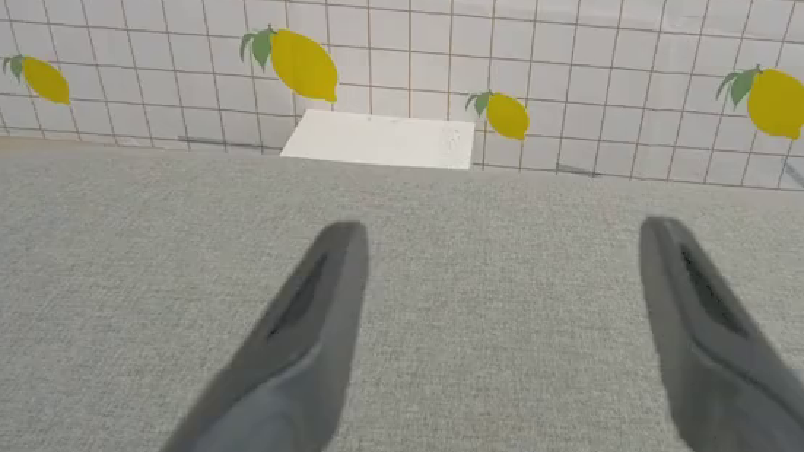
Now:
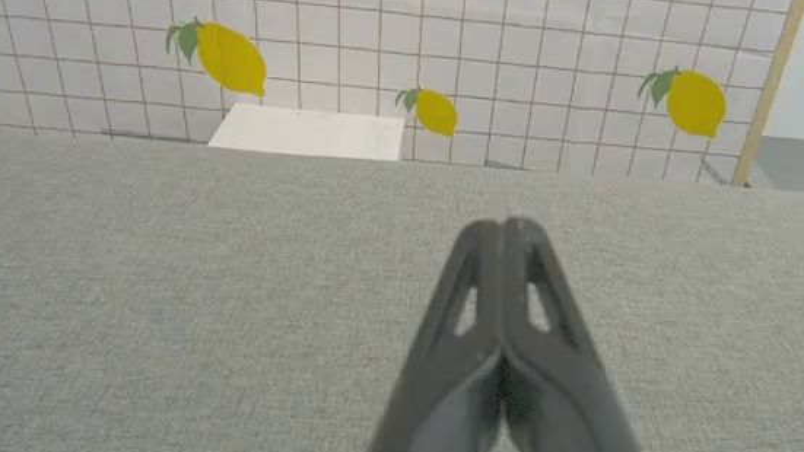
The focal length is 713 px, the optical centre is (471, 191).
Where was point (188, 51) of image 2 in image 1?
[262, 58]
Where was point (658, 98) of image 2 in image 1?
[738, 98]
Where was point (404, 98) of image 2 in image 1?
[475, 102]
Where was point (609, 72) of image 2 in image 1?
[686, 72]
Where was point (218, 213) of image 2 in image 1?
[309, 229]
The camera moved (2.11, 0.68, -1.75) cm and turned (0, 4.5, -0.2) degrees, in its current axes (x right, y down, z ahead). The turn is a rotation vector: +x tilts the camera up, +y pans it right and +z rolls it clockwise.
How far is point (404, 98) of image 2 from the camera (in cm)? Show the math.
Same point in image 1: (475, 102)
Lens distortion: small
Corrected for the turn = (475, 102) rotated by (0, -4.5, 0.2) degrees = (419, 102)
Disparity in x = 419 - 404 = 15 px
Pixels from centre = 419 - 471 = -52 px
Depth = (focal length * move right - pixels from centre * move ahead) / disparity = (713 * 2.11 - (-52) * (-1.75)) / 15 = (1504.43 - 91) / 15 = 1413.43 / 15 = 94.2 cm
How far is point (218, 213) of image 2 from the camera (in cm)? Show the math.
Same point in image 1: (309, 229)
Lens distortion: small
Corrected for the turn = (309, 229) rotated by (0, -4.5, 0.2) degrees = (249, 229)
Disparity in x = 249 - 218 = 31 px
Pixels from centre = 249 - 471 = -222 px
Depth = (focal length * move right - pixels from centre * move ahead) / disparity = (713 * 2.11 - (-222) * (-1.75)) / 31 = (1504.43 - 388.5) / 31 = 1115.93 / 31 = 36.0 cm
